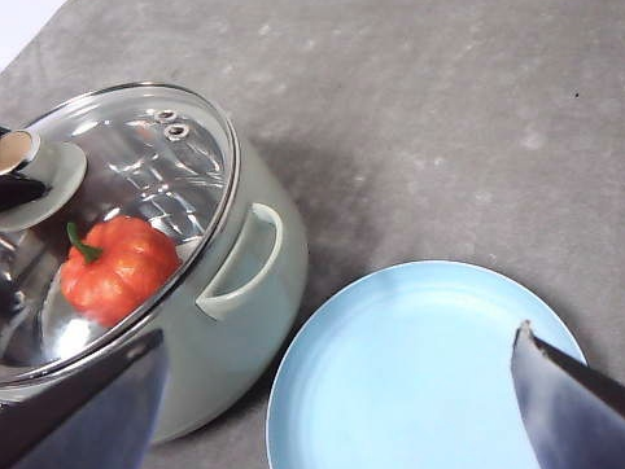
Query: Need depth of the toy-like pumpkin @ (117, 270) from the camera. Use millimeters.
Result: 391 mm
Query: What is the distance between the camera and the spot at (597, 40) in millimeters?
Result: 492 mm
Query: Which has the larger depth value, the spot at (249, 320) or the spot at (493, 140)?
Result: The spot at (493, 140)
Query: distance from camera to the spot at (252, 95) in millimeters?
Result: 631 mm
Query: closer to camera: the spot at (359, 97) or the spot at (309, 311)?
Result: The spot at (309, 311)
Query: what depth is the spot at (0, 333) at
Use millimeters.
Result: 416 mm
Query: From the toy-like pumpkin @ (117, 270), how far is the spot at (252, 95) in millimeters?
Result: 303 mm
